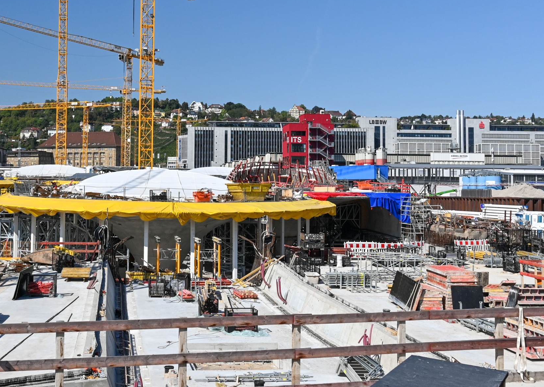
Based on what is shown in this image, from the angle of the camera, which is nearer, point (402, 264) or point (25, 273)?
point (25, 273)

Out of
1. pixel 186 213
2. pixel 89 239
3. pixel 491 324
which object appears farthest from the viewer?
pixel 89 239

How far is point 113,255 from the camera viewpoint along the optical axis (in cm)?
2679

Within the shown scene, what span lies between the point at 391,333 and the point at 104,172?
4225cm

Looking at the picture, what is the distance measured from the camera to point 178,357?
22.2ft

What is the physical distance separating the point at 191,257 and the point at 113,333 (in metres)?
12.9

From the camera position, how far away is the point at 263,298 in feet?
81.7

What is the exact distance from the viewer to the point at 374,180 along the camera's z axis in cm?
6259

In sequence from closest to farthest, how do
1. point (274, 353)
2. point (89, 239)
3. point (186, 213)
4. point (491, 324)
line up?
point (274, 353), point (491, 324), point (186, 213), point (89, 239)

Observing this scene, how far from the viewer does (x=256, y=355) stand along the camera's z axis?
683 cm

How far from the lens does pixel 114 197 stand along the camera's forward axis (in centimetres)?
3144

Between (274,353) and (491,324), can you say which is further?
(491,324)

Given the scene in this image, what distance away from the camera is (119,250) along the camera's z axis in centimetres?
2933

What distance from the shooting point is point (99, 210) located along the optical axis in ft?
91.5

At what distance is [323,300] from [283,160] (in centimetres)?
4004

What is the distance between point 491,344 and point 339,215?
42310 millimetres

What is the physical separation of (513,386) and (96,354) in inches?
289

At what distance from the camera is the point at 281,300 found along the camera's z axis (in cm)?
2419

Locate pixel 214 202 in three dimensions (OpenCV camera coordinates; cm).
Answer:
(-273, 42, 3060)

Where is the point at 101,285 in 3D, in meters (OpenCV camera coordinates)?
(-5.30, 2.85, 20.12)

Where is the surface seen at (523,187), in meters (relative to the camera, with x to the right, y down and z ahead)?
(21.96, -0.69, 61.42)

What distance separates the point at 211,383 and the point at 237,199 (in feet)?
67.7

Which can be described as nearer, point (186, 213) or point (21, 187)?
point (186, 213)
